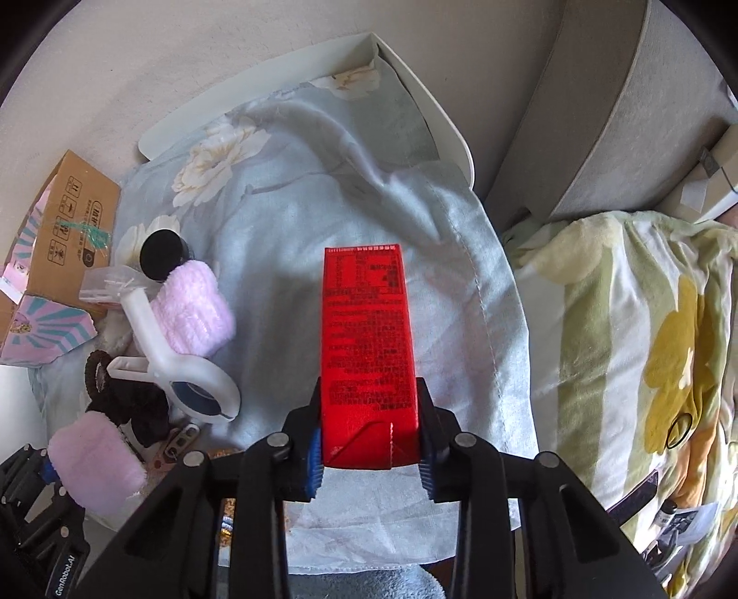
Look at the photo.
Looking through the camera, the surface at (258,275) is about 16.2 cm away.
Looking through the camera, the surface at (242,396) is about 15.0 cm away.
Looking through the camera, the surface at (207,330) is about 13.2 cm away.
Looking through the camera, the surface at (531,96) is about 23.8 cm away.
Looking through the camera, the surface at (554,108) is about 20.2 cm away.
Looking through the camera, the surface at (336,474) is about 13.6 cm away.
